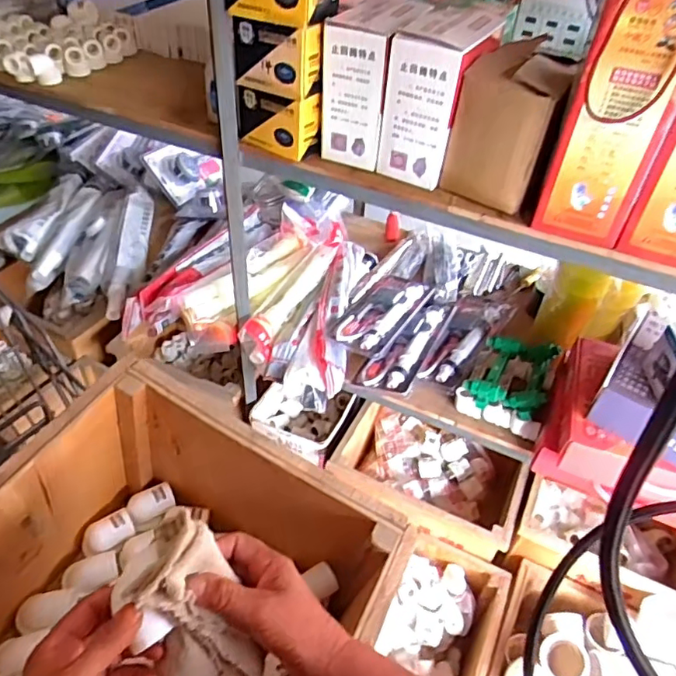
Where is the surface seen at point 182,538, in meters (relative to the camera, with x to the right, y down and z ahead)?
(-0.112, 0.145, 0.397)

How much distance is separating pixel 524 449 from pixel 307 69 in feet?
2.793

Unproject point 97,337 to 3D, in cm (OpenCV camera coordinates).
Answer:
(-66.1, -0.1, 151.0)

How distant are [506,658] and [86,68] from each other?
1.462 meters

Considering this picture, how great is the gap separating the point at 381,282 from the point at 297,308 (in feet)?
0.782

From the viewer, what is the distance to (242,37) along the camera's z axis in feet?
2.487

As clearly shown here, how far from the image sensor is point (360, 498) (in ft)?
1.722

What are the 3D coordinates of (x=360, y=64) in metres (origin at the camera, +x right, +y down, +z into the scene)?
(0.030, -0.371, 0.746)

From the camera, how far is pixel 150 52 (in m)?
1.096

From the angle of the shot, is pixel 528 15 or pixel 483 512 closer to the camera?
pixel 483 512

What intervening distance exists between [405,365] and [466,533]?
455 millimetres

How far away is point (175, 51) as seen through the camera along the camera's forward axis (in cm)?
109.5

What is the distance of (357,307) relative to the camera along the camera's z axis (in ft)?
4.138

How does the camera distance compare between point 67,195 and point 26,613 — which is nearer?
point 26,613

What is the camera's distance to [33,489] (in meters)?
0.504

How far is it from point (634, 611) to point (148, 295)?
4.181ft

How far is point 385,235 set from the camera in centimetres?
150.4

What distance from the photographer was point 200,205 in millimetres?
1475

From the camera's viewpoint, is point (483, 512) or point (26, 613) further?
point (483, 512)

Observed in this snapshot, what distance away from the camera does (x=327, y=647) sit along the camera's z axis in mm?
387

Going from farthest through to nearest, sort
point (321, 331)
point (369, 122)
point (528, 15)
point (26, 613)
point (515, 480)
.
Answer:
point (528, 15) → point (515, 480) → point (321, 331) → point (369, 122) → point (26, 613)

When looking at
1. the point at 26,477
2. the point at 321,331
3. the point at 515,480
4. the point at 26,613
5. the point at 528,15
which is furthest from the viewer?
the point at 528,15

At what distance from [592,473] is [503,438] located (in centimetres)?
19.6
